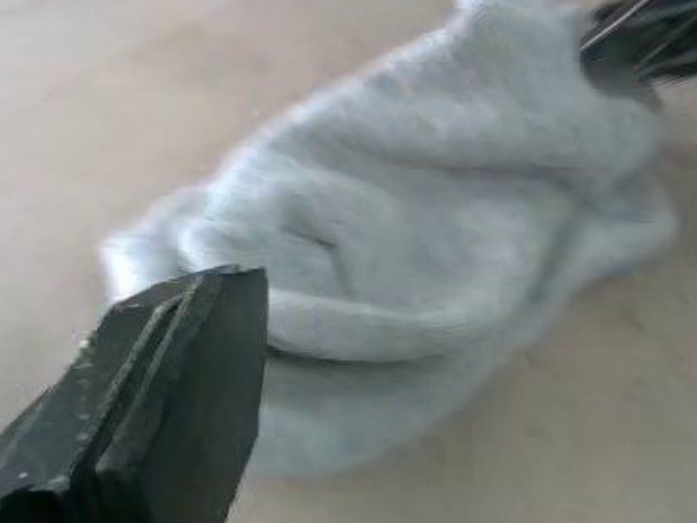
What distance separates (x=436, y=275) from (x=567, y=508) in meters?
0.059

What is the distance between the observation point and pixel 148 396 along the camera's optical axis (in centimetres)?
6.4

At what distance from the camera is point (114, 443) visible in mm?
60

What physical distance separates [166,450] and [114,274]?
0.299 feet

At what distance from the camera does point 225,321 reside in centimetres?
8.0

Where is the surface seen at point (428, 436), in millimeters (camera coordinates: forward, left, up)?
(137, -17, -36)

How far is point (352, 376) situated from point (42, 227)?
0.078m

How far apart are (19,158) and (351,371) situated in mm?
98

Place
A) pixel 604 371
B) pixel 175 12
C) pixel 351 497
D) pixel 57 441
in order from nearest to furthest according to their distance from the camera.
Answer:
pixel 57 441 → pixel 351 497 → pixel 604 371 → pixel 175 12

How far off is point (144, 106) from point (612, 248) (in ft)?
0.458

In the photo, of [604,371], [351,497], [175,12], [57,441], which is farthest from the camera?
[175,12]

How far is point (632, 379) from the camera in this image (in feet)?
0.534

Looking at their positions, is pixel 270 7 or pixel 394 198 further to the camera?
pixel 270 7

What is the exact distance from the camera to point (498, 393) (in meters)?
0.149

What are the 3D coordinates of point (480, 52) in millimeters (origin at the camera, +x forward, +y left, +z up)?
(179, -37, 58)

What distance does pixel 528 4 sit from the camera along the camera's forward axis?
0.635 ft

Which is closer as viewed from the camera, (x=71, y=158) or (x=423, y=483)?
(x=423, y=483)

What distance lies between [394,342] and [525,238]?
0.056 metres

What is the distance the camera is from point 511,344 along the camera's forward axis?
0.158 meters

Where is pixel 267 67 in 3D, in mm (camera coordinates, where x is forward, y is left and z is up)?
(215, 26, 62)

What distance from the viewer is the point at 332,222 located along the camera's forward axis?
154 mm

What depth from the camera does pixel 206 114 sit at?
0.192 meters
